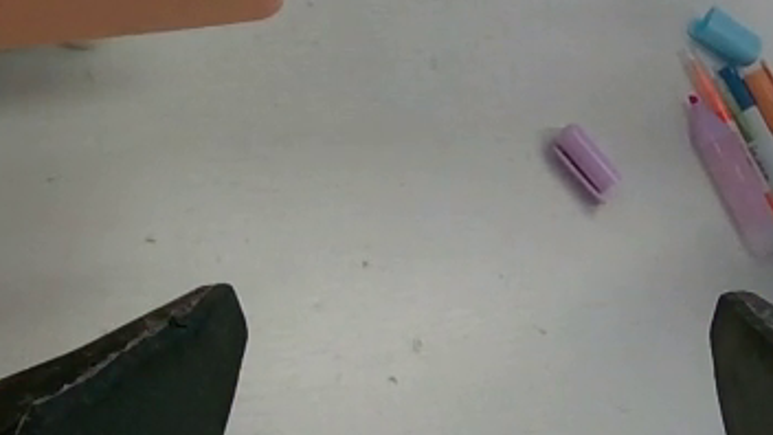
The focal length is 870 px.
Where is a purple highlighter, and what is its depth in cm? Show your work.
Pixel: (576, 152)
Edge pixels: (561, 133), (609, 193)
Apparent size = √((609 − 561)² + (193 − 133)²) = 77 px
Actual size ≈ 4.1 cm
Depth = focal length × actual size / apparent size = 870 × 4.1 / 77 = 46.3 cm
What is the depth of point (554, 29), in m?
0.499
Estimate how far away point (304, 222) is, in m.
0.400
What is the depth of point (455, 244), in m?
0.428
